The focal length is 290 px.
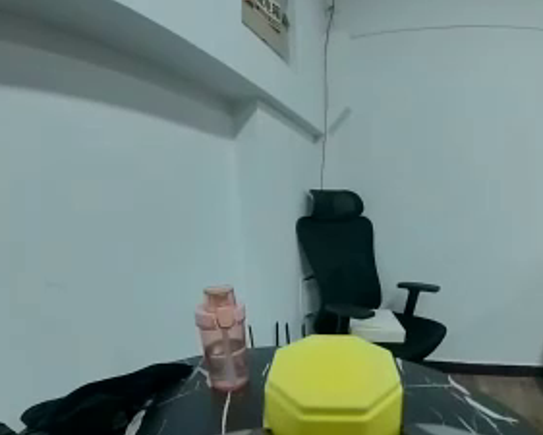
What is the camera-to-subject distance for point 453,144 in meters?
1.427

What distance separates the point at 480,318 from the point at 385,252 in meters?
0.701

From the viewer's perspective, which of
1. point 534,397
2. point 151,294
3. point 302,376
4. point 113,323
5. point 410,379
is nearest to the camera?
point 302,376

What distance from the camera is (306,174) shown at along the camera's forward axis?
1.551 m

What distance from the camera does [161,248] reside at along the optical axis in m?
0.844

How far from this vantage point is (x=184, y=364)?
0.546m

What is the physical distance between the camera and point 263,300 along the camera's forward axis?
1.157m

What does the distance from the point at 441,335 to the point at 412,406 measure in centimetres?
101.2

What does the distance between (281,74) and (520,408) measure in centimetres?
201.1

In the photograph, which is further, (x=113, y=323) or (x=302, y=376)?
(x=113, y=323)

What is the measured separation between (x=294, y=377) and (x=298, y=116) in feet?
4.628

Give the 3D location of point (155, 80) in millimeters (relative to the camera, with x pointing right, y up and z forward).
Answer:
(-345, 408, 848)

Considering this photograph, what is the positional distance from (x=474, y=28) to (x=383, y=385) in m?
2.055

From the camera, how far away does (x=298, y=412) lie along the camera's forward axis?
0.246ft

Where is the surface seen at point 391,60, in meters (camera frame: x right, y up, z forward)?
(0.660, 0.952, 1.577)

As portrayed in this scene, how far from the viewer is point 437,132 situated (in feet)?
4.804

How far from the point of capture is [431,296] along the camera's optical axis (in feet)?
4.850

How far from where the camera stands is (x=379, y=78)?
1611mm

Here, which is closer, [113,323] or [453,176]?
[113,323]

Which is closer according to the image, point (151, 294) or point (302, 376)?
point (302, 376)

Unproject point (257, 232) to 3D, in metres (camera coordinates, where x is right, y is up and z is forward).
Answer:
(-0.054, -0.060, 1.164)

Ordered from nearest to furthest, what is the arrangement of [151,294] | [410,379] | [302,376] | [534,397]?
[302,376], [410,379], [151,294], [534,397]

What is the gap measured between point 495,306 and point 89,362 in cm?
186.6
